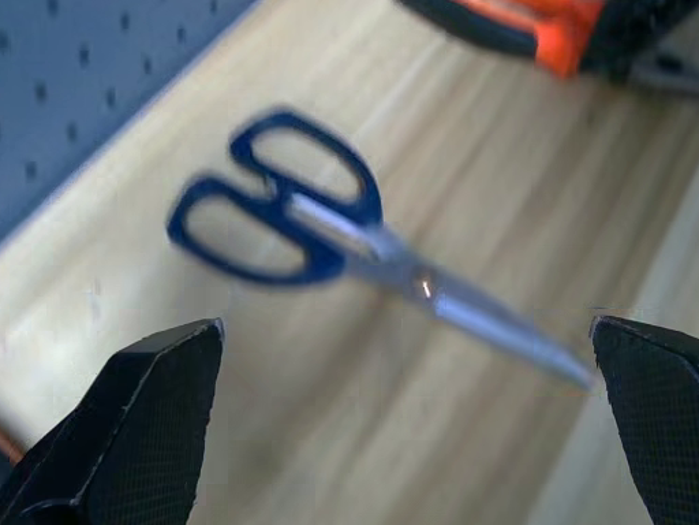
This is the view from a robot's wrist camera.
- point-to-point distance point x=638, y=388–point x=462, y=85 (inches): 8.6
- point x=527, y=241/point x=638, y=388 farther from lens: point x=527, y=241
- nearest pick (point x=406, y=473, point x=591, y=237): point x=406, y=473
